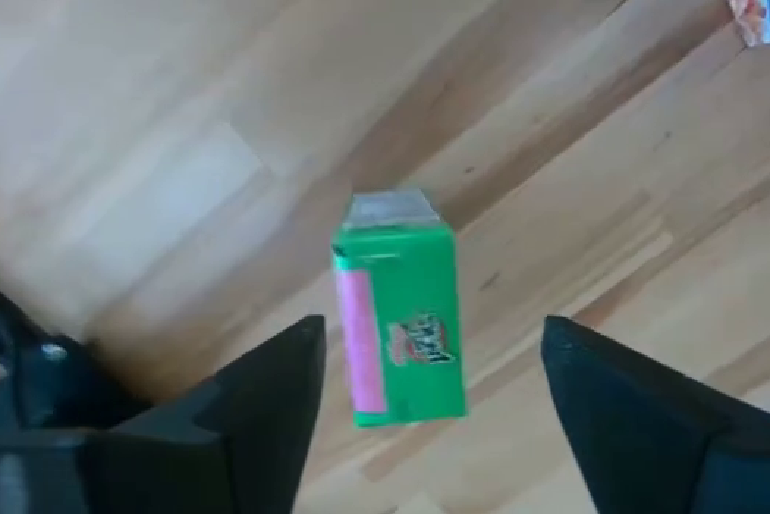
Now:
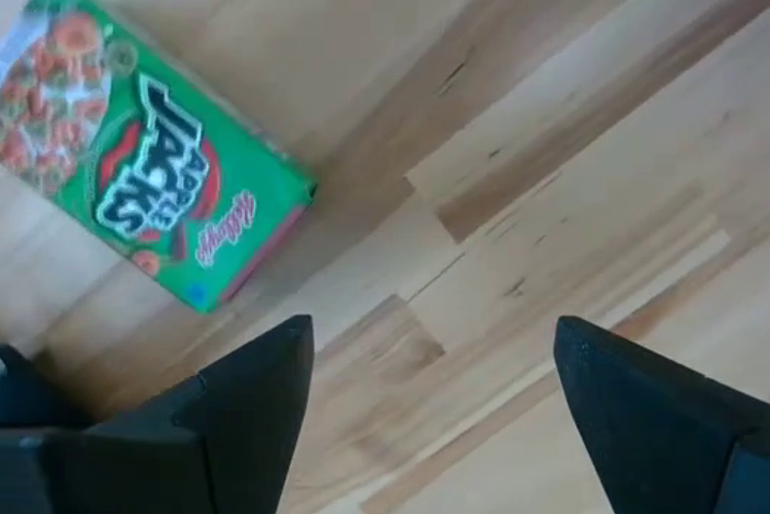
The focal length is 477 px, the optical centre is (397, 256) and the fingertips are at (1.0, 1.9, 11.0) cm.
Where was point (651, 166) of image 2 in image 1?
[606, 177]
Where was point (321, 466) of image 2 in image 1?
[330, 433]
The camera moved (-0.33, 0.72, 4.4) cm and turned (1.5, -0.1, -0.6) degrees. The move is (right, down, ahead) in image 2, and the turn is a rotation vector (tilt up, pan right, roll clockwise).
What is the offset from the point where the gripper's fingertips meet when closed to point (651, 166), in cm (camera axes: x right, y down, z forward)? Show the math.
In image 1: (606, 177)
Lens distortion: small
Corrected for the turn = (606, 177) rotated by (-1.5, 0.1, 0.6) degrees = (607, 192)
Disparity in x = 607 - 651 = -44 px
Pixels from centre = 607 - 397 = 210 px
Depth = (focal length · move right - pixels from centre · move ahead) / disparity = (477 · (-0.33) - 210 · 4.4) / (-44) = (-157.41 - 924) / (-44) = -1081.41 / (-44) = 24.6 cm
Right of the camera ≈ 13.3 cm
Down from the camera ≈ -4.7 cm
Offset = (right, down, depth) - fingertips = (13.3, -4.7, 24.6) - (1.0, 1.9, 11.0) = (12.3, -6.6, 13.6) cm
Between the fingers? no
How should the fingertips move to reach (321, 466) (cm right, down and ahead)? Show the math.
In image 1: (330, 433)
Lens distortion: small
Corrected for the turn = (330, 433) rotated by (-1.5, 0.1, 0.6) degrees = (328, 447)
Disparity in y = 447 - 466 = -19 px
Pixels from centre = 447 - 256 = 191 px
Depth = (focal length · move down - pixels from centre · move ahead) / disparity = (477 · 0.72 - 191 · 4.4) / (-19) = (343.44 - 840.4) / (-19) = -496.96 / (-19) = 26.2 cm
Right of the camera = (x - centre x) · depth / focal length = (321 - 397) · 26.2 / 477 = -4.2 cm
Down from the camera = (y - centre y) · depth / focal length = (466 - 256) · 26.2 / 477 = 11.5 cm
Offset = (right, down, depth) - fingertips = (-4.2, 11.5, 26.2) - (1.0, 1.9, 11.0) = (-5.2, 9.6, 15.2) cm
Between the fingers? no
